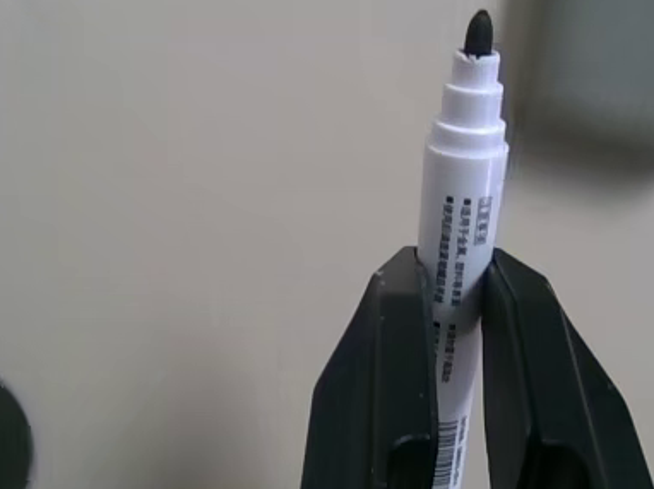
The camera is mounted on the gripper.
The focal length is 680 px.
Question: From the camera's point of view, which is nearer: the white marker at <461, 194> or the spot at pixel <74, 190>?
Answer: The white marker at <461, 194>.

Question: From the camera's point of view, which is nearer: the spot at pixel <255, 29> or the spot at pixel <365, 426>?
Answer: The spot at pixel <365, 426>.

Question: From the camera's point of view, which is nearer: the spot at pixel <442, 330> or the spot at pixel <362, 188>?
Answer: The spot at pixel <442, 330>.

